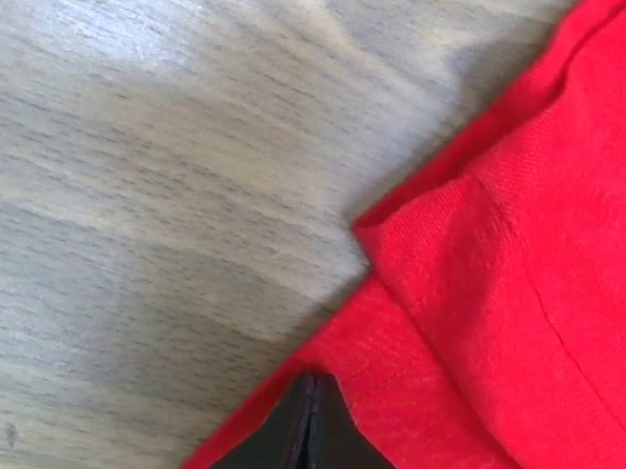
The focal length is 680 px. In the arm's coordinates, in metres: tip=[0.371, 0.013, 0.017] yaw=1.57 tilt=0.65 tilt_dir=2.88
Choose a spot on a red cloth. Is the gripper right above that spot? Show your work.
Red cloth: at (625, 304)
Where the gripper would land: (310, 383)
Error right in the image ≈ 0.074 m
Error up in the image ≈ 0.014 m
Image right, in the arm's axes = (cos(yaw), sin(yaw)) = (cos(1.57), sin(1.57)) = (0.001, 1.000)
Image up, in the arm's axes = (-sin(yaw), cos(yaw)) = (-1.000, 0.001)
Move = error right · image right + error up · image up = 0.074 · (0.001, 1.000) + 0.014 · (-1.000, 0.001) = (-0.014, 0.074) m
Goal = tip + move = (0.371, 0.013) + (-0.014, 0.074) = (0.357, 0.087) m
Distance to move = √((-0.014)² + 0.074²) = 0.075 m
Lined up (within 0.02 m)? 0.075 ≥ 0.02, so no
